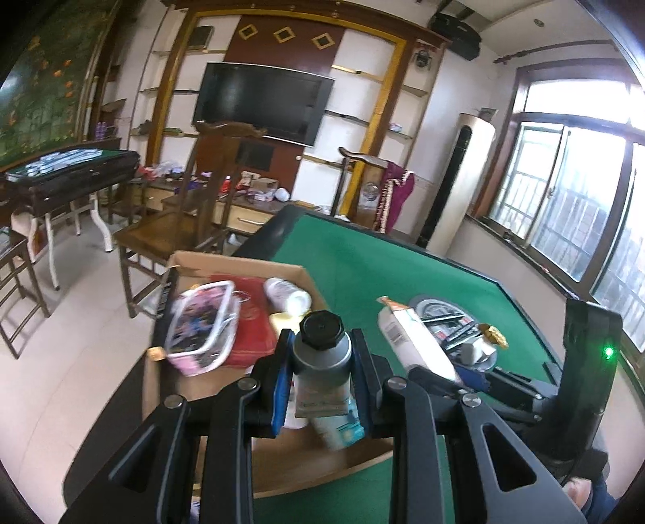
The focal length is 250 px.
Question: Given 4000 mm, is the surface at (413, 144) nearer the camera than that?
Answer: Yes.

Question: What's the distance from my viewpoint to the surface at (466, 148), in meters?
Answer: ~1.618 m.

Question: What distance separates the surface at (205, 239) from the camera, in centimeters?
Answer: ~100.4 cm.

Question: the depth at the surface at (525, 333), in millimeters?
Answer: ~528 mm.

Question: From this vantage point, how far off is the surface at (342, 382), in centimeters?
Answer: ~10.3 cm.

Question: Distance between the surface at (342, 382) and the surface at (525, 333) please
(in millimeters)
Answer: ~741 mm.

